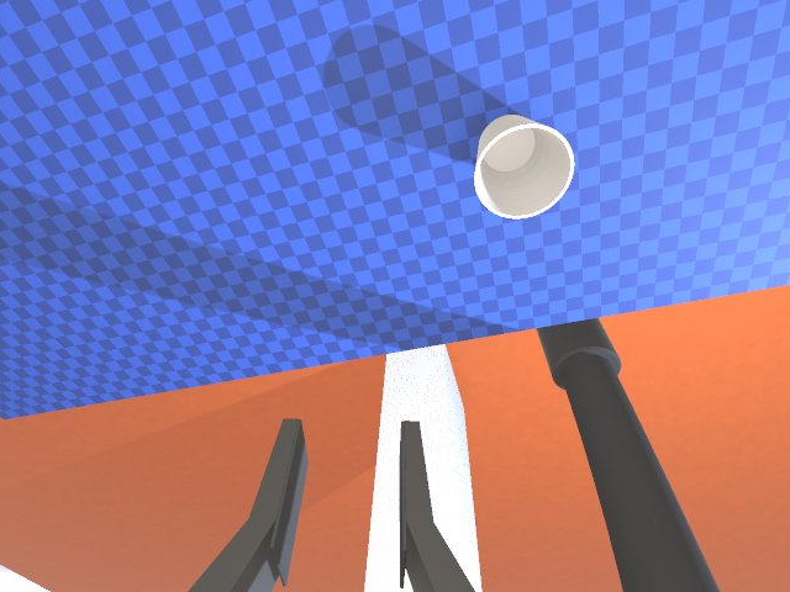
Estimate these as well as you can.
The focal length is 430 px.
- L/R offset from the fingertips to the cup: Right by 14.1 cm.
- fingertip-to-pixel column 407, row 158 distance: 36.9 cm.
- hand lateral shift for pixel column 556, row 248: Right by 20.0 cm.
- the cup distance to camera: 43.4 cm.
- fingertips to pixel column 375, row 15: 37.8 cm.
